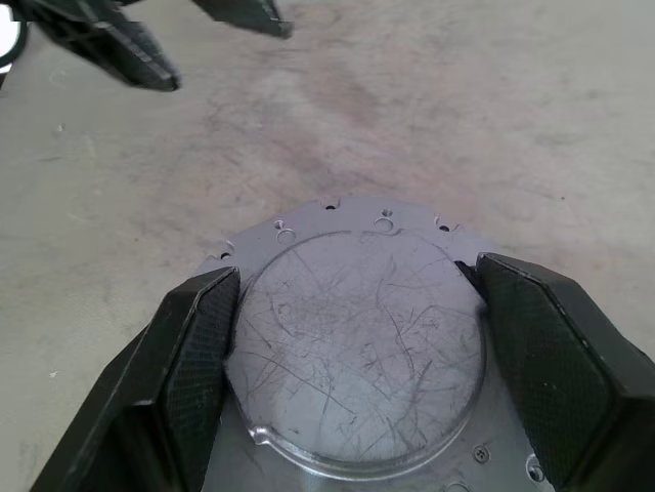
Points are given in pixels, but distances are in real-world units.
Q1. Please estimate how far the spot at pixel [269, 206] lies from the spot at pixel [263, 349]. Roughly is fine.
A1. roughly 9 centimeters

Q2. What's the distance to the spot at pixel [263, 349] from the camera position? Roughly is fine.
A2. roughly 9 centimeters

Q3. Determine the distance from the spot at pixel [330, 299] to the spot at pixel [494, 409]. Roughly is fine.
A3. roughly 4 centimeters

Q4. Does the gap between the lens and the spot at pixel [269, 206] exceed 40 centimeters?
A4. no

